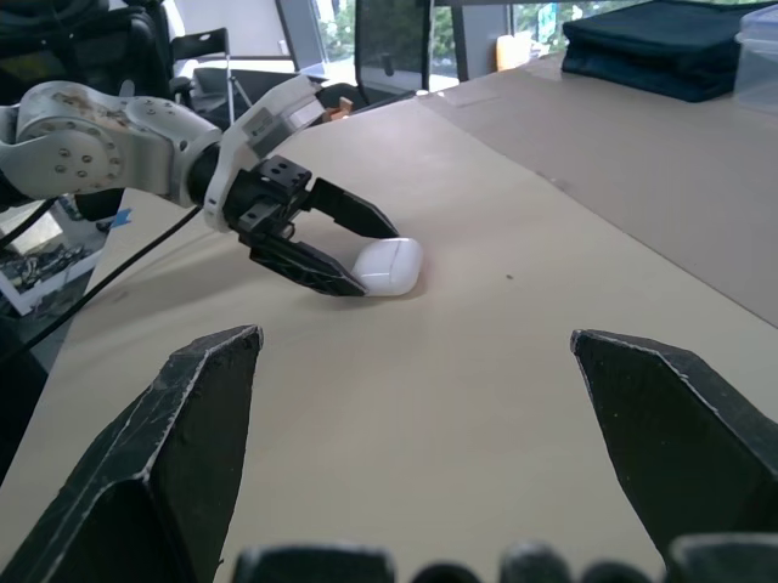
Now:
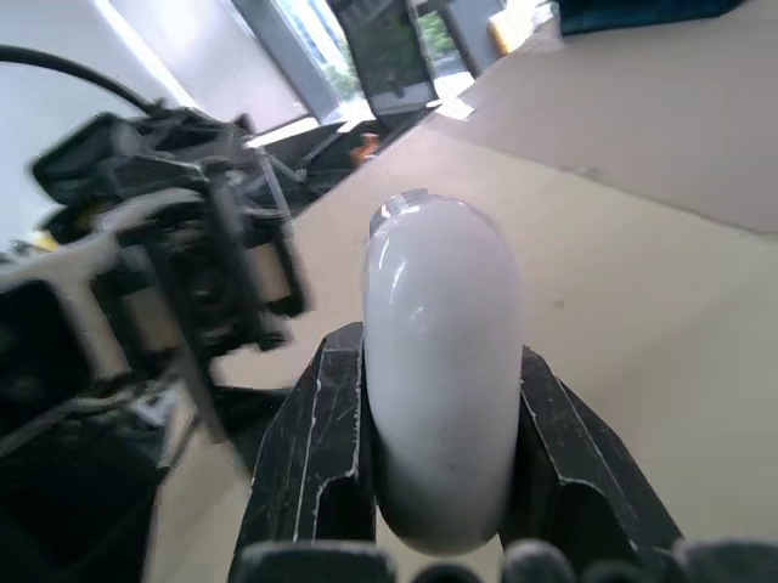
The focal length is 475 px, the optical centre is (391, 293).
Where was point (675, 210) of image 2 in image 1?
[625, 231]
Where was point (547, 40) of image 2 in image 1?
[548, 69]
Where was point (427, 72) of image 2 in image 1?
[425, 61]
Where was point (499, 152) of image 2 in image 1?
[482, 144]
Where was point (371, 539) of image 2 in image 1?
on the gripper
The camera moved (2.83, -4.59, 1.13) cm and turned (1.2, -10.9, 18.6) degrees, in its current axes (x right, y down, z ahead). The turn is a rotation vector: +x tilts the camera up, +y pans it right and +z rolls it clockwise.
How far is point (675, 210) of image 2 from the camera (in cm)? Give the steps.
In image 1: (625, 231)
Lens distortion: small
Without the rotation = (625, 231) rotated by (-1.2, 10.9, -18.6) degrees = (711, 139)
Parallax in y = 139 − 210 = -71 px
Pixels from centre = 139 − 293 = -154 px
Depth = (focal length × move down − pixels from centre × move ahead) ÷ parallax = (475 × (-4.59) − (-154) × 1.13) ÷ (-71) = (-2180.25 − (-174.02)) ÷ (-71) = -2006.23 ÷ (-71) = 28.3 cm
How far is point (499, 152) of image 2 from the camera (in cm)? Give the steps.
In image 1: (482, 144)
Lens distortion: small
Without the rotation = (482, 144) rotated by (-1.2, 10.9, -18.6) degrees = (523, 111)
Parallax in y = 111 − 152 = -41 px
Pixels from centre = 111 − 293 = -182 px
Depth = (focal length × move down − pixels from centre × move ahead) ÷ parallax = (475 × (-4.59) − (-182) × 1.13) ÷ (-41) = (-2180.25 − (-205.66)) ÷ (-41) = -1974.59 ÷ (-41) = 48.2 cm
